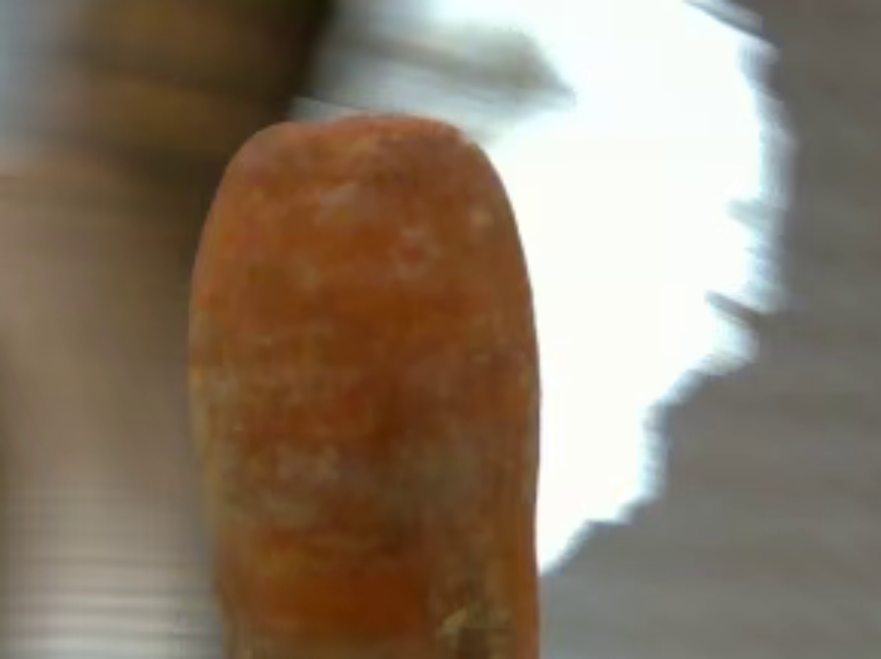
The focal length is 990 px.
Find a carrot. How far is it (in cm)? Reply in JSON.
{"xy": [364, 346], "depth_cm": 6.6}
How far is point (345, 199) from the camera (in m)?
0.066
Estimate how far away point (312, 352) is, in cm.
6.6
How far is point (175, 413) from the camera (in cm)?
19.9
